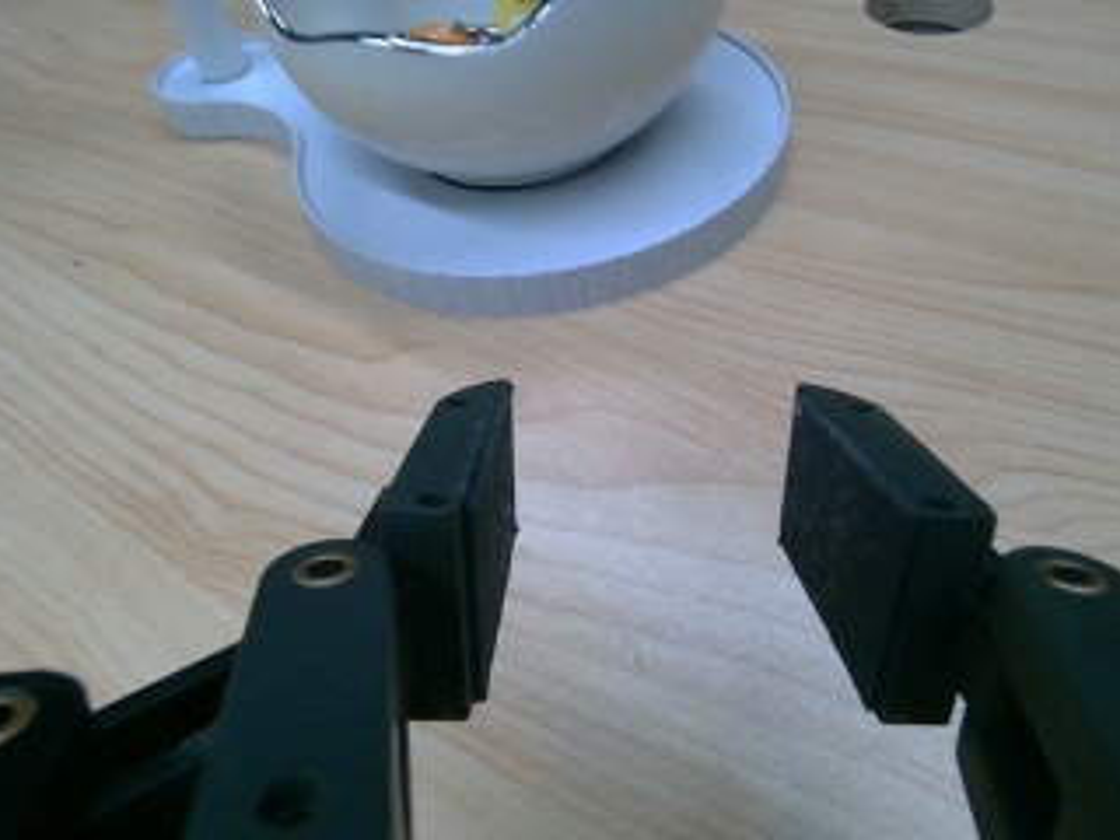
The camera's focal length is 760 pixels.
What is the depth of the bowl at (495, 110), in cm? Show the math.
Real size: about 10.0 cm
Opposite edges: (302, 92), (677, 92)
Size in pixels = 677 - 302 = 375 px
Distance = focal length * real size / size in pixels = 760 * 10.0 / 375 = 20.3 cm
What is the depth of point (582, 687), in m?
0.15
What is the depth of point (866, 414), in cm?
9.4
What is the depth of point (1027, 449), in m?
0.17
